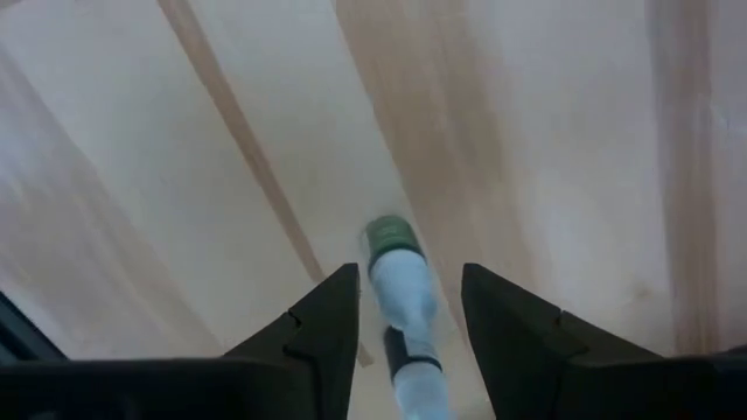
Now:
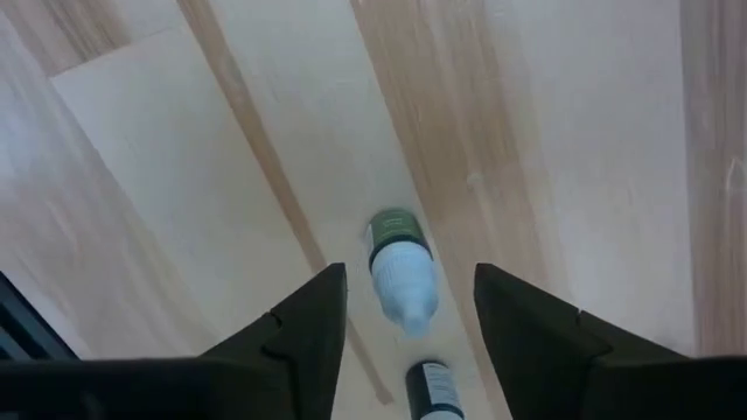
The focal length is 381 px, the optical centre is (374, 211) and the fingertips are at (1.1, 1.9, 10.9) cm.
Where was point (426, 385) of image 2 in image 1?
[406, 350]
